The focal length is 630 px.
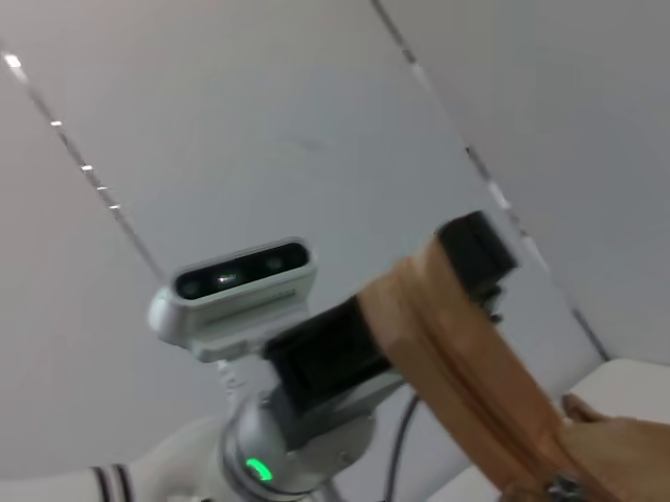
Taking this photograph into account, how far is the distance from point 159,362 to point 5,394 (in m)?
0.162

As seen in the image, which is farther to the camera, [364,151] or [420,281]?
[364,151]

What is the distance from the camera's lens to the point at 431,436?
0.771 m

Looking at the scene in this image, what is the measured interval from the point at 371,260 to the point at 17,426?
16.92 inches

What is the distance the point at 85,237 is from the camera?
27.71 inches

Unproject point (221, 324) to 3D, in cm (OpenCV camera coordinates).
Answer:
(-6.0, 3.6, 31.5)

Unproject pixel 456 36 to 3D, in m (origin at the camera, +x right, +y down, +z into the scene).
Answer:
(0.125, -0.235, 0.693)

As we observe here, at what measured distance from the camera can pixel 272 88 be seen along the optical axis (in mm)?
744

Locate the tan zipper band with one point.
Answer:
(461, 346)

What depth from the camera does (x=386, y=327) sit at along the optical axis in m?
0.180

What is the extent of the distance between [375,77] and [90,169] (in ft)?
1.131

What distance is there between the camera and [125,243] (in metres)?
0.711

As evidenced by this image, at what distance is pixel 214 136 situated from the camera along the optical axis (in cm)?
73.1

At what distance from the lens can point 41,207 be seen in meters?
0.697

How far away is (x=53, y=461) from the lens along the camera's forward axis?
0.695m

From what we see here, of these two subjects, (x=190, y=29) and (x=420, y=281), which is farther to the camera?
(x=190, y=29)

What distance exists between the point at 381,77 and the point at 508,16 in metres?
0.187
